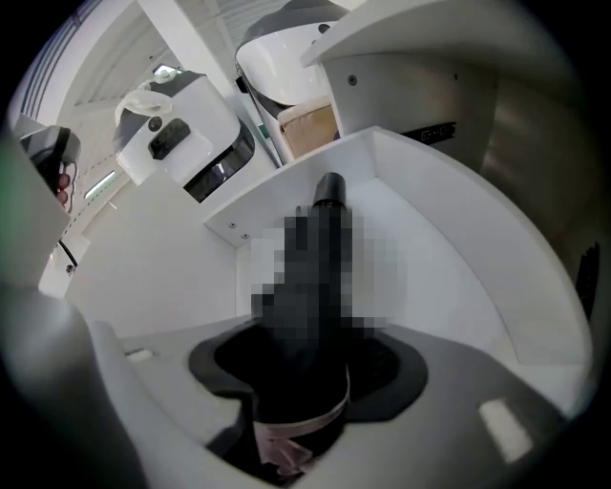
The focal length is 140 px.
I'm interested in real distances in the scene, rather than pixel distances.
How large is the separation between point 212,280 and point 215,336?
5.54 inches

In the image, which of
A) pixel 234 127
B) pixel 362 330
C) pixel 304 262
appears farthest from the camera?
pixel 234 127

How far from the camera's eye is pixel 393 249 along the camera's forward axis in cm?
16.3

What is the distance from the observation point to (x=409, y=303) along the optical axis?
0.128 meters

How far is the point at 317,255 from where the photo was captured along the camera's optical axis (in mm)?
104

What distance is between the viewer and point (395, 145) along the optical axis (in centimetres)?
13.9

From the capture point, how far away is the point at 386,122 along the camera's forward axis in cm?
17.9

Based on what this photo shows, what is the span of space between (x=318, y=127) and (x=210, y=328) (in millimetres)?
362

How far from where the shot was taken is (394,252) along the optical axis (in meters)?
0.161

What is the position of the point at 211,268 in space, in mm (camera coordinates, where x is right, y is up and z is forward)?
(-138, -37, 185)

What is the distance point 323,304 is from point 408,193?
179 millimetres

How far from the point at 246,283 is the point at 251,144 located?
0.604 m

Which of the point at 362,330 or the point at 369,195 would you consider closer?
the point at 362,330

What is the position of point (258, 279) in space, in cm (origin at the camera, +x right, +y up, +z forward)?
(-7.4, -5.4, 20.9)

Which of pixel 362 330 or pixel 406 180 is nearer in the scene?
pixel 362 330

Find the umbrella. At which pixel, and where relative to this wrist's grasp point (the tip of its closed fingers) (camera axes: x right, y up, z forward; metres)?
[328, 190], offset (0.029, 0.106, 0.031)

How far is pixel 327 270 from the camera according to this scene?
10.1 centimetres

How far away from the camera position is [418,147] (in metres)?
0.109
